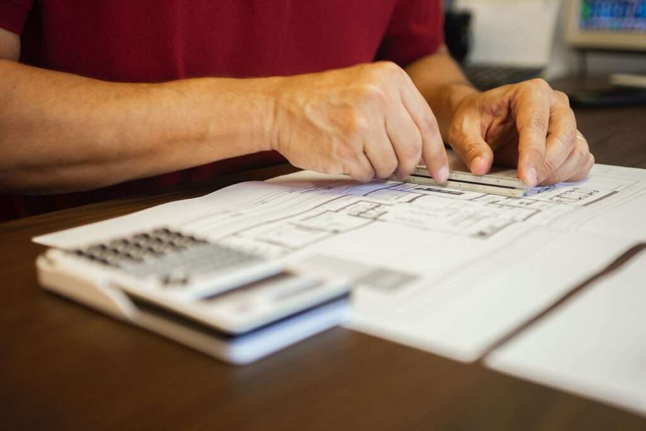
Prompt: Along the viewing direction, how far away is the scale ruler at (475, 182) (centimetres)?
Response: 84

